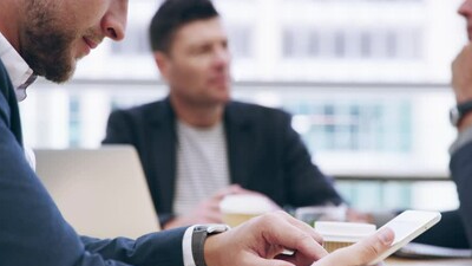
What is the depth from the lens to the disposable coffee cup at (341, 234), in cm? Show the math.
Edges: (313, 227), (376, 229)
Real size across the view ~ 9.2 cm
Apparent size = sqrt((376 - 313)**2 + (229 - 227)**2) = 63 px
Focal length ~ 1180 px
Depth = focal length * real size / apparent size = 1180 * 9.2 / 63 = 172.3 cm
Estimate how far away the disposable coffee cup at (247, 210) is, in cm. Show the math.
Edges: (223, 221), (270, 201)
Real size across the view ~ 9.2 cm
Apparent size = sqrt((270 - 223)**2 + (221 - 201)**2) = 51 px
Depth = focal length * real size / apparent size = 1180 * 9.2 / 51 = 212.9 cm
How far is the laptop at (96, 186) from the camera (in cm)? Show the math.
Edges: (35, 150), (159, 229)
Real size across the view ~ 26.5 cm
Apparent size = sqrt((159 - 35)**2 + (229 - 150)**2) = 147 px
Depth = focal length * real size / apparent size = 1180 * 26.5 / 147 = 212.7 cm
